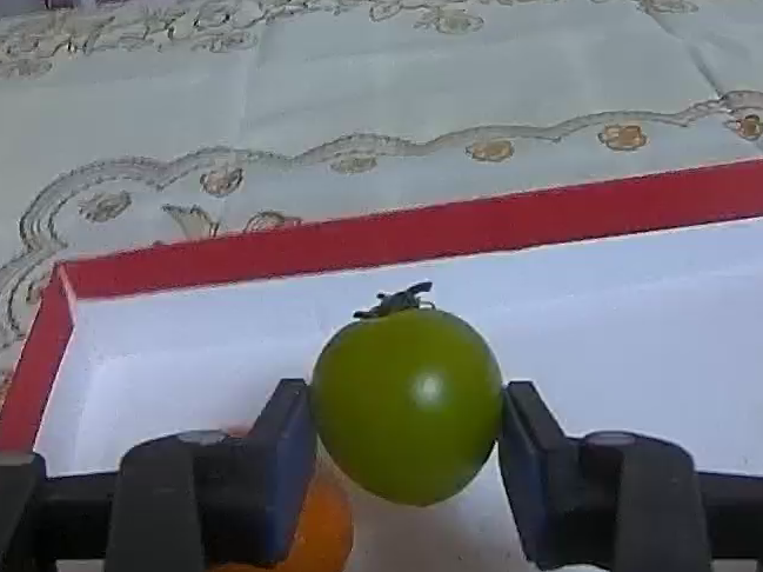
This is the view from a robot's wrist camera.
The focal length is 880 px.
How wide do my fingers need to spread to hold the green tomato seen at <406, 387>? Answer in centimeters. Answer: Around 3.2 cm.
Can you tell how far the green tomato seen at <406, 387> is from the camera? Answer in centimeters. Answer: Around 13.4 cm.
